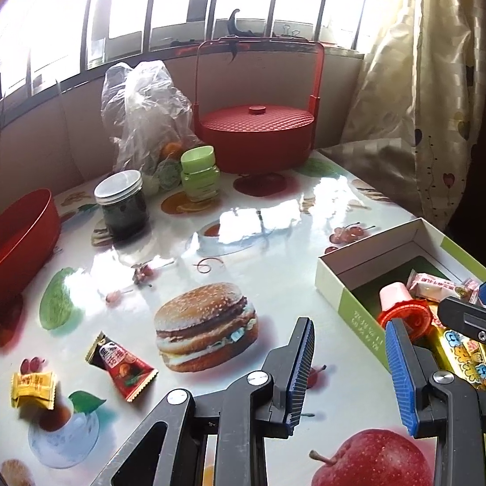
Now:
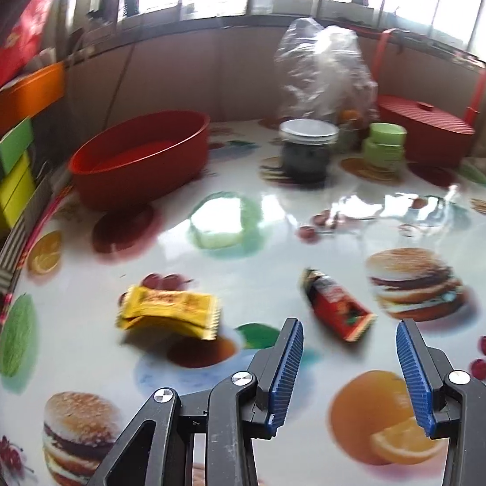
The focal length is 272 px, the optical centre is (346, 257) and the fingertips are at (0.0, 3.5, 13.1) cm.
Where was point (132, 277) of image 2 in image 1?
[15, 364]
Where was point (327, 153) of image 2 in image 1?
[141, 200]
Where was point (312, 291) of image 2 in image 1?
[100, 358]
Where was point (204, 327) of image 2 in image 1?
[48, 400]
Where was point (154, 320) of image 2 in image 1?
[25, 399]
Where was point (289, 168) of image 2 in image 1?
[110, 227]
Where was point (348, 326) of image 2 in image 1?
[129, 387]
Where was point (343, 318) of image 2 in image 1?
[124, 380]
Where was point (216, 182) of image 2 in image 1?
[61, 259]
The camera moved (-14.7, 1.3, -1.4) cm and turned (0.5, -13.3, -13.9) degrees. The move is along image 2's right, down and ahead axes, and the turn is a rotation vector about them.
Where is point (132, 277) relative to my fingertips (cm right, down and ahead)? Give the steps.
Match in image 1: (15, 364)
Lens distortion: too large to triangulate
Depth ≈ 18.0 cm
Right of the camera ≈ -18.5 cm
Down from the camera ≈ 1.7 cm
From the fingertips = (right, down, depth) - fingertips = (-18.5, 1.7, 18.0) - (0.0, 3.5, 13.1) = (-18.5, -1.8, 4.9) cm
Between the fingers? no
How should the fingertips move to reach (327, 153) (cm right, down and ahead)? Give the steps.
Match in image 1: (141, 200)
Lens distortion: too large to triangulate
Depth ≈ 32.7 cm
Right of the camera ≈ -2.5 cm
Down from the camera ≈ -13.2 cm
From the fingertips = (right, down, depth) - fingertips = (-2.5, -13.2, 32.7) - (0.0, 3.5, 13.1) = (-2.5, -16.7, 19.6) cm
Between the fingers? no
